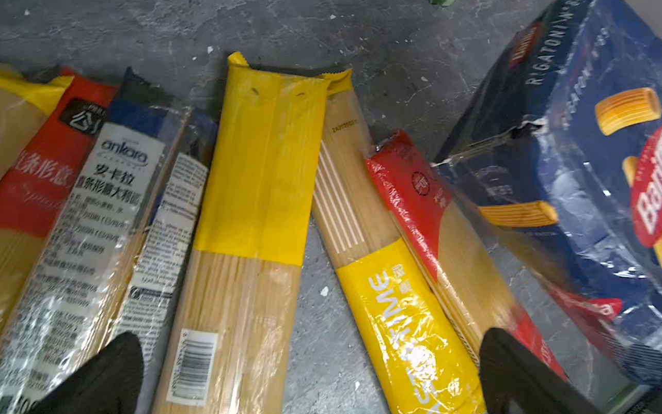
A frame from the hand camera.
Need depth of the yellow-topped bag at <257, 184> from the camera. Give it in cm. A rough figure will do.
Approx. 26 cm
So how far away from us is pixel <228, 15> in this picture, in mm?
Approx. 297 mm
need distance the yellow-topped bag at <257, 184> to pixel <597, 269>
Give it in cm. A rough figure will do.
Approx. 20 cm
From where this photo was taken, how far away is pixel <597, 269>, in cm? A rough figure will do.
Approx. 18 cm
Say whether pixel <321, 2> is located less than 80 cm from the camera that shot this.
Yes
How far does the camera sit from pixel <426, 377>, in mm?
Approx. 296 mm
